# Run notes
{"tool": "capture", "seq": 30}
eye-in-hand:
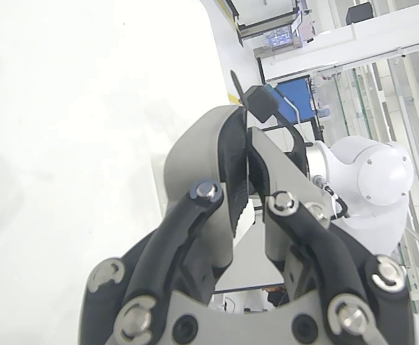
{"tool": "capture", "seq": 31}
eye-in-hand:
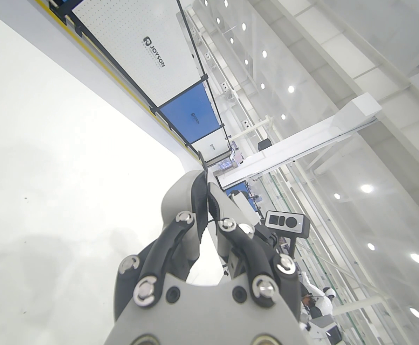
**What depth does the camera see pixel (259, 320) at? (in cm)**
5.8 cm

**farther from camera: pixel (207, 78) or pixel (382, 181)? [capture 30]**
pixel (207, 78)

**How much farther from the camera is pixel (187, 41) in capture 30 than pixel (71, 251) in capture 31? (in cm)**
35.0 cm

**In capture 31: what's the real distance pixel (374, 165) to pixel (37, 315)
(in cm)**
694.8 cm

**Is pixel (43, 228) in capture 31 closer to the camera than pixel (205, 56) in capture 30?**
yes

